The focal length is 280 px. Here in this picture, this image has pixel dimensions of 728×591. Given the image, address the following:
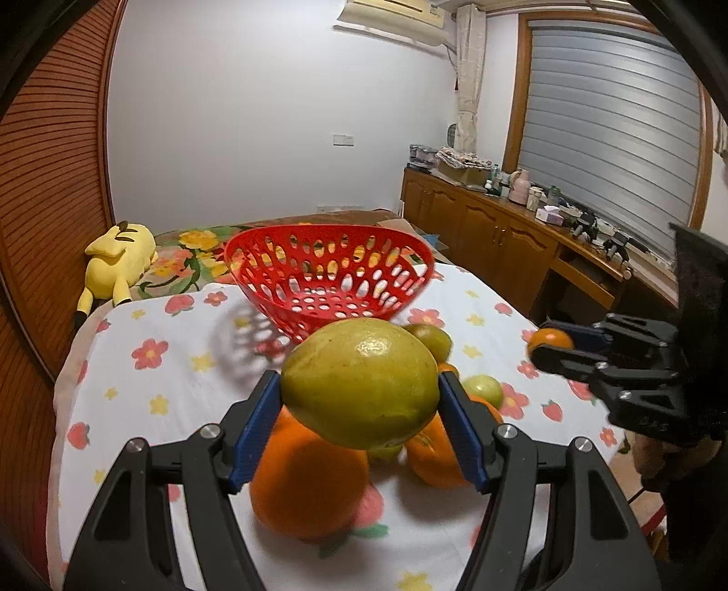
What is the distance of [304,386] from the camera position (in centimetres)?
10.4

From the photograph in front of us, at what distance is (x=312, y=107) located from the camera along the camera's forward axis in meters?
1.661

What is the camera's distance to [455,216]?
5.911 feet

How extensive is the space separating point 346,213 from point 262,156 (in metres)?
0.865

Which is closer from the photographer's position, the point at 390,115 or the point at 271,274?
the point at 271,274

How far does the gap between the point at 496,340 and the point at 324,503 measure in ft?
1.085

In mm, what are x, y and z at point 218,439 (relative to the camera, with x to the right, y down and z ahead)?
(-43, 41, 69)

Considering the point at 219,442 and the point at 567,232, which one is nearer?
the point at 219,442

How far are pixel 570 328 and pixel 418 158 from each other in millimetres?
2271

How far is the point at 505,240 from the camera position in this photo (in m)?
1.449

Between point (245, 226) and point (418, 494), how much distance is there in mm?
1367

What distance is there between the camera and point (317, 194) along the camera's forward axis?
2097 mm

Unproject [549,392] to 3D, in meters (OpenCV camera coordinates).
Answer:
(0.247, 0.119, 0.294)

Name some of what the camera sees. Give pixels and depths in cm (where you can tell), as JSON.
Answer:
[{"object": "large yellow-green fruit", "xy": [360, 382], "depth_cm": 9.8}, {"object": "wooden sideboard", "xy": [501, 237], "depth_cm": 147.6}, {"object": "empty red perforated basket", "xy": [328, 282], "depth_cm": 42.3}, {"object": "yellow plush toy", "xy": [118, 264]}]

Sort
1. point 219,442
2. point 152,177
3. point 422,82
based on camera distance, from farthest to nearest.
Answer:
point 422,82, point 152,177, point 219,442

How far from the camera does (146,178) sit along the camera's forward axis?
1413 millimetres

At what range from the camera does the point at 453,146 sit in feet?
6.640

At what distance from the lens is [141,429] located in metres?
0.186
